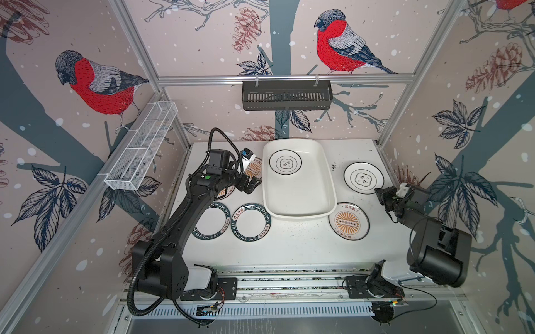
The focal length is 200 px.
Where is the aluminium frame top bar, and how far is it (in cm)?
(384, 78), 94.0 cm
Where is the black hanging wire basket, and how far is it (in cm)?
(256, 95), 95.6 cm
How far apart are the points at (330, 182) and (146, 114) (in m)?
0.861
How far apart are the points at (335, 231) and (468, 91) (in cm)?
68.9
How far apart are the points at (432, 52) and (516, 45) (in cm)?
32.8
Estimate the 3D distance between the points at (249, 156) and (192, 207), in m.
0.273
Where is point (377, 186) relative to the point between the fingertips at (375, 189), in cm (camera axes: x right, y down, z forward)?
1.3, -1.2, 0.7
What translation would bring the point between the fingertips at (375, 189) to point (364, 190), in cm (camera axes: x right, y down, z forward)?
-4.9, 0.6, 0.4
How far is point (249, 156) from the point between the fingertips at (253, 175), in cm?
13.7
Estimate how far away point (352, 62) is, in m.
0.915
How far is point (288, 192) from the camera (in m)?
1.004
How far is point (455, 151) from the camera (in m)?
0.721
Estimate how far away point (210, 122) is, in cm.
116.9
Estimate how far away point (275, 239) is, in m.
0.868
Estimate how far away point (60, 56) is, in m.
0.551
